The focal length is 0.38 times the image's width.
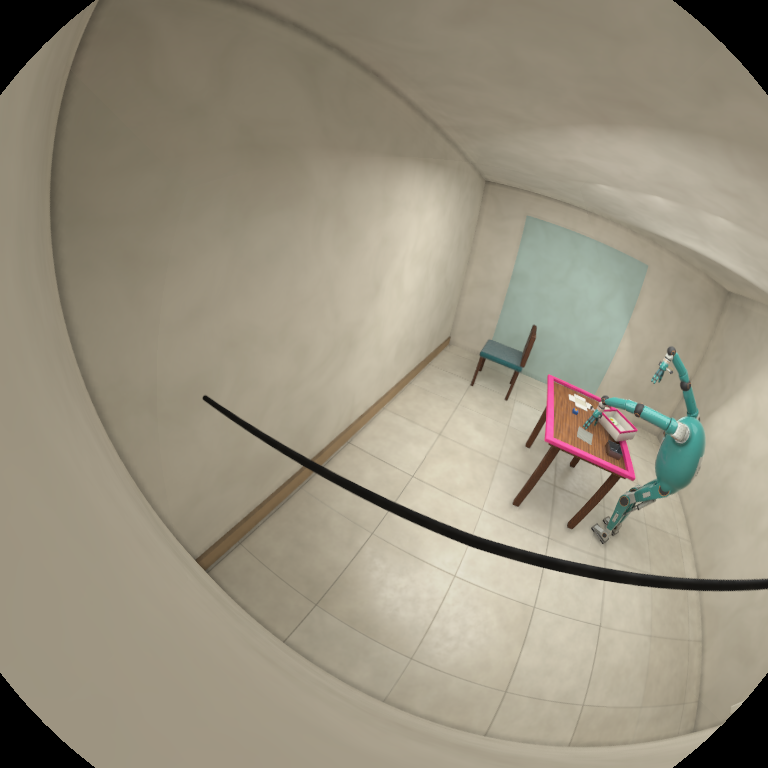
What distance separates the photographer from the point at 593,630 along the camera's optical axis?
3.445ft

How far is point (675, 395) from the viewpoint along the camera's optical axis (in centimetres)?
273.9

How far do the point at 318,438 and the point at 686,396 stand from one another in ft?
8.870

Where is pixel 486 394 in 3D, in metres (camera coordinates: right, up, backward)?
(1.233, -0.126, -3.336)

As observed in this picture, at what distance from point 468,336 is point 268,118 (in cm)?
395.2

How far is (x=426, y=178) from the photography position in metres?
1.792

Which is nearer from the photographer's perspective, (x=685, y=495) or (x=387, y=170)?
(x=387, y=170)

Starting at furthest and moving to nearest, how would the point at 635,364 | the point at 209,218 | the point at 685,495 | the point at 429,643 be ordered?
the point at 635,364, the point at 685,495, the point at 429,643, the point at 209,218

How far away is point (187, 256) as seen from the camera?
71.1 cm

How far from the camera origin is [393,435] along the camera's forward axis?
8.261 ft

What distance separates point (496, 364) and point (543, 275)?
1491 millimetres

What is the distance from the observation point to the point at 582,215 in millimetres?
2648

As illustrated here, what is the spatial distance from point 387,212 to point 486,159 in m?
1.579

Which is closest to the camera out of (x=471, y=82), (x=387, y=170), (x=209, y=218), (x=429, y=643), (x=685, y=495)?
(x=209, y=218)

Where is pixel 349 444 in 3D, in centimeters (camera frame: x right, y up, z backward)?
(-28.5, -50.0, -234.5)

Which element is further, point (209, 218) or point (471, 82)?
point (471, 82)

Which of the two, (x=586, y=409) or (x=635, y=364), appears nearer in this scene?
(x=586, y=409)

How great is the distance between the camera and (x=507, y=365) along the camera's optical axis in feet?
10.098

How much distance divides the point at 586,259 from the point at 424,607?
405.8cm

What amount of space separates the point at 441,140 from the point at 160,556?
2685 mm

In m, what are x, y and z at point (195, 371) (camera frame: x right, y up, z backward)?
(-0.700, 0.046, -0.919)

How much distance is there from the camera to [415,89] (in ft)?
3.250

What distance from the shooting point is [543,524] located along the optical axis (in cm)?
184.3
